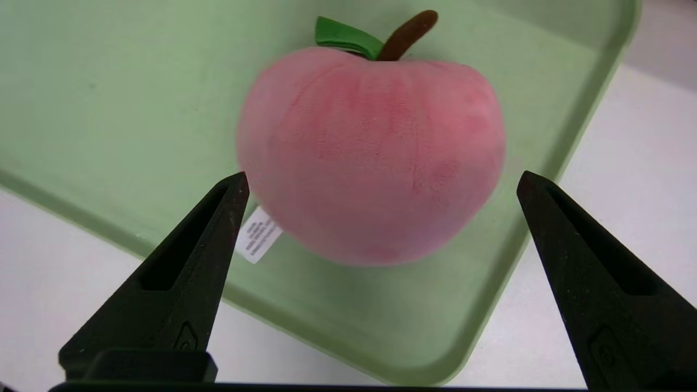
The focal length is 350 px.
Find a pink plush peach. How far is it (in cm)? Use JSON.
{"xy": [371, 145], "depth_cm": 12.8}
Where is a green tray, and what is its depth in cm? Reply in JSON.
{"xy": [129, 72], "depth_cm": 23.0}
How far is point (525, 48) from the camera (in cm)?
20.2
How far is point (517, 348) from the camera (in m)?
0.213
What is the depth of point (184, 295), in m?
0.073
